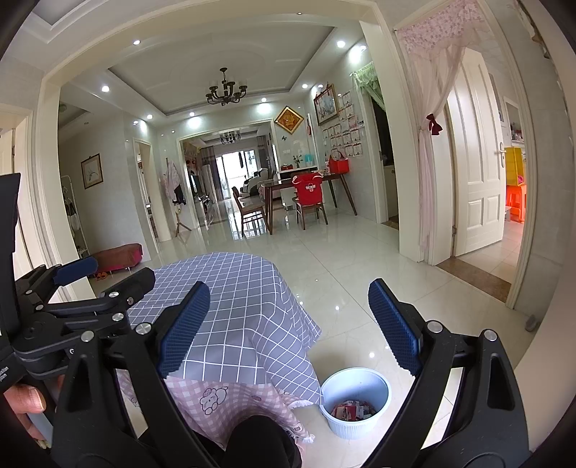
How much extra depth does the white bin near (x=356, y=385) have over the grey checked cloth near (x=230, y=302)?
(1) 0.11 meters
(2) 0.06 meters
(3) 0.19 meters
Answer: (3) 0.19 meters
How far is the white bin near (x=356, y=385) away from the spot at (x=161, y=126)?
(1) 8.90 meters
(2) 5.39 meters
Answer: (2) 5.39 meters
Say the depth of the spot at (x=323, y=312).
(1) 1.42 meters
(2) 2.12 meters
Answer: (1) 1.42 meters
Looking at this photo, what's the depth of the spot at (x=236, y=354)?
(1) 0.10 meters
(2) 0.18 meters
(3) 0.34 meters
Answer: (3) 0.34 meters
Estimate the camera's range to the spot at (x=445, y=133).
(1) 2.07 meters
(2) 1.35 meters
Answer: (2) 1.35 meters
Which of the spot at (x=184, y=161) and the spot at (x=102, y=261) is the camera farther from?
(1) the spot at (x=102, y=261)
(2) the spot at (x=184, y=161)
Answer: (2) the spot at (x=184, y=161)
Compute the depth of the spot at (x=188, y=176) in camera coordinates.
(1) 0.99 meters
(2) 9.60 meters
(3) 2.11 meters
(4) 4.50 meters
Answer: (4) 4.50 meters
